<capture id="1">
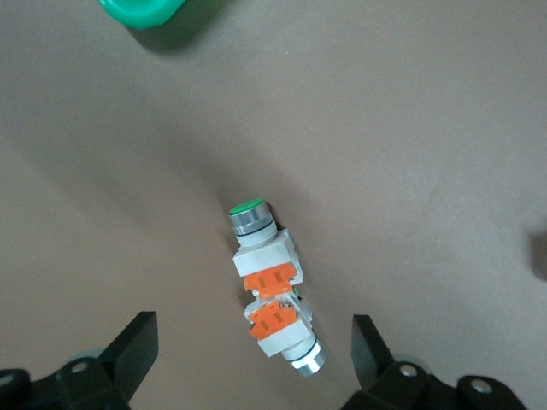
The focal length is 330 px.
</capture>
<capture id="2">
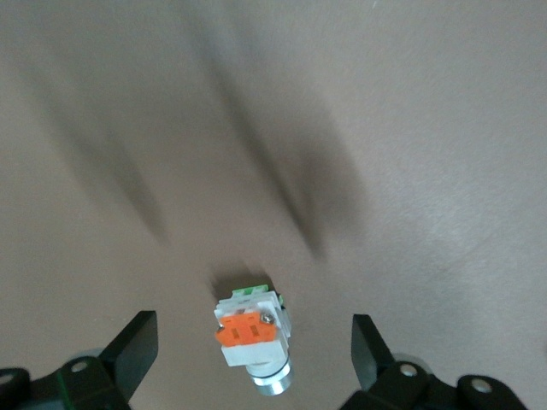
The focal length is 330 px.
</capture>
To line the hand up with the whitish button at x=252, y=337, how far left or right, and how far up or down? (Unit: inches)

0.1 inches left / 0.5 inches down.

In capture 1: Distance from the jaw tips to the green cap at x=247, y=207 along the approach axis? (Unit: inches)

2.1 inches.

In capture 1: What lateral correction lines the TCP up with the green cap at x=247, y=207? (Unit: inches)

0.3 inches left.

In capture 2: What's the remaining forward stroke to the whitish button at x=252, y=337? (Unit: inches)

0.9 inches.

